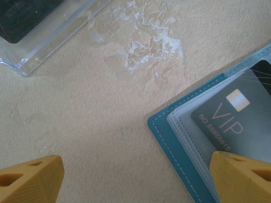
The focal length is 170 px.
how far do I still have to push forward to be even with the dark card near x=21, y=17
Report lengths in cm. 5.1 cm
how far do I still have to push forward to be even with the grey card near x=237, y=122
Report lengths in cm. 1.0 cm
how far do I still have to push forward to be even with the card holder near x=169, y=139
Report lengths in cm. 1.4 cm
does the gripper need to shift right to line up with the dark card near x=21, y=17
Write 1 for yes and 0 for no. 0
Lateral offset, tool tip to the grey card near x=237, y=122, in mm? right 59 mm
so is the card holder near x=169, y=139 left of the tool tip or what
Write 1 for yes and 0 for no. 0
